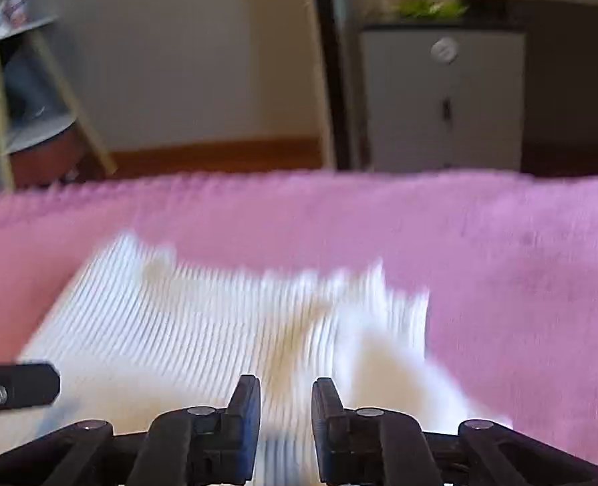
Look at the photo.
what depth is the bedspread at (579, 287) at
0.264 m
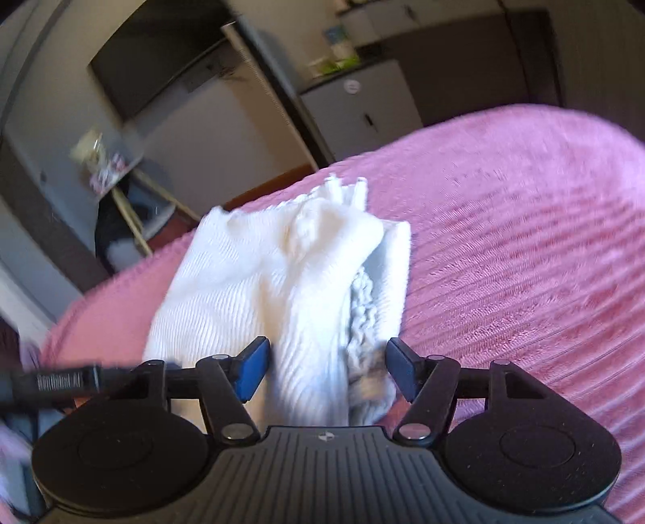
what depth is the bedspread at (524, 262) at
0.153 m
